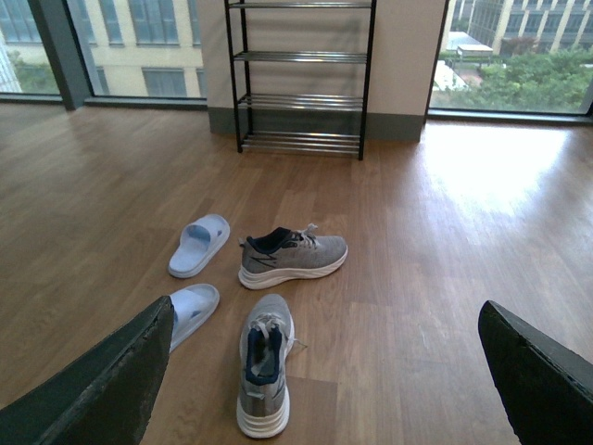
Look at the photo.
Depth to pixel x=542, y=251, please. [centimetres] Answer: About 93.2 centimetres
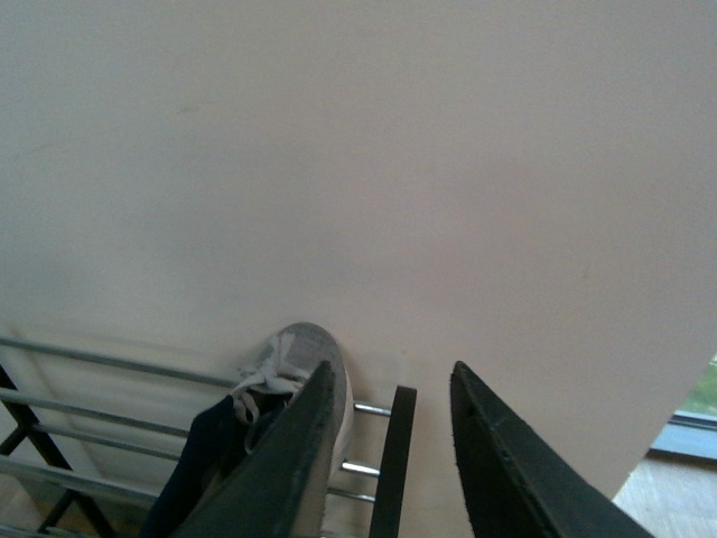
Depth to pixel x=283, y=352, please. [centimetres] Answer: About 35.4 centimetres
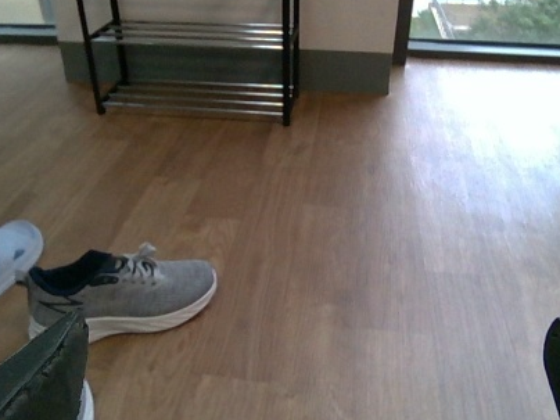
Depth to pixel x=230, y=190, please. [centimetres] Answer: About 106.2 centimetres
